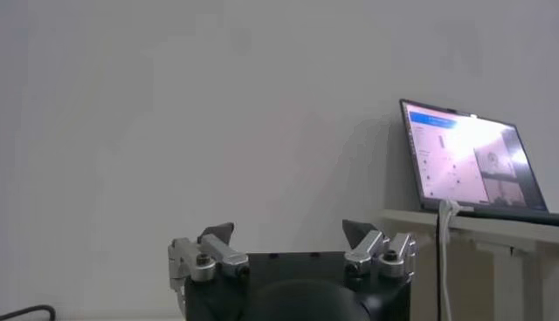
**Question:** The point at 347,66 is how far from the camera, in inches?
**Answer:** 26.1 inches

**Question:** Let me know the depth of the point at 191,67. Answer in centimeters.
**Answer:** 54.5 centimeters

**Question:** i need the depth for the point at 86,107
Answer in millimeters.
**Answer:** 484 millimeters

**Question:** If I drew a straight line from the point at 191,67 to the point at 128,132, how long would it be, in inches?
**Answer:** 6.5 inches

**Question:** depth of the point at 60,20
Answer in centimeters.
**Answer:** 46.9 centimeters

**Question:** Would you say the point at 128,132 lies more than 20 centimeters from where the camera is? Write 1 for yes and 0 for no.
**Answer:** 1

